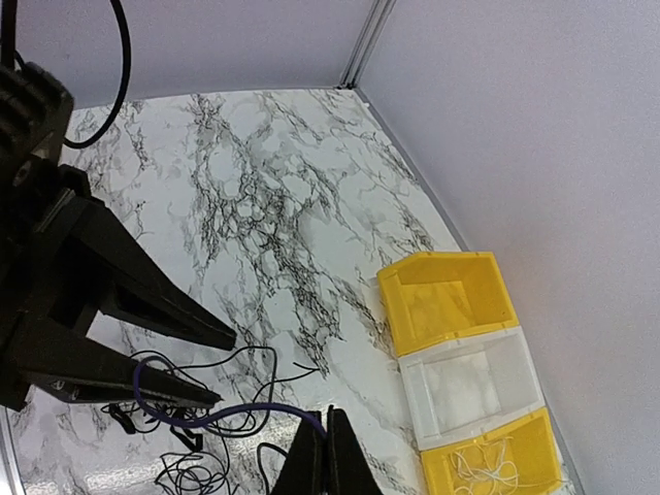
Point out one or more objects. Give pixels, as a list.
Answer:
- purple-black cable (222, 415)

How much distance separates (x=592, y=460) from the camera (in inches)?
15.66

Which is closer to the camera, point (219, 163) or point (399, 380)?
point (399, 380)

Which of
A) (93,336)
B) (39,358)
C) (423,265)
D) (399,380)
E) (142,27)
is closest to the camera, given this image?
(39,358)

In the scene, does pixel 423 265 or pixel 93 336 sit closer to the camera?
pixel 93 336

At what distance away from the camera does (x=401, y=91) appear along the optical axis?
0.680 m

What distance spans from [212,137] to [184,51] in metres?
0.214

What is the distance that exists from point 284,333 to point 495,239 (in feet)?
1.260

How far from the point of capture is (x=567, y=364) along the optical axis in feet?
1.471

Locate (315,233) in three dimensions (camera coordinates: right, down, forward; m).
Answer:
(-0.009, -0.016, 0.514)

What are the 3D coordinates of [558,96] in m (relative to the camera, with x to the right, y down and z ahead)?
(0.333, -0.209, 0.394)

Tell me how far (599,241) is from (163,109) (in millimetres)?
727

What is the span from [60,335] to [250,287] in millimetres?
345

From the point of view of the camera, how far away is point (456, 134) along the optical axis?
58.4cm

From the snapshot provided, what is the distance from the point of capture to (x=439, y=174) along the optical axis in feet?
2.102

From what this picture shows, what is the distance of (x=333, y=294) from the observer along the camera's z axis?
18.50 inches

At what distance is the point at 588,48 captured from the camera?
0.330 meters

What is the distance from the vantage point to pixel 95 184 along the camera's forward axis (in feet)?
1.461
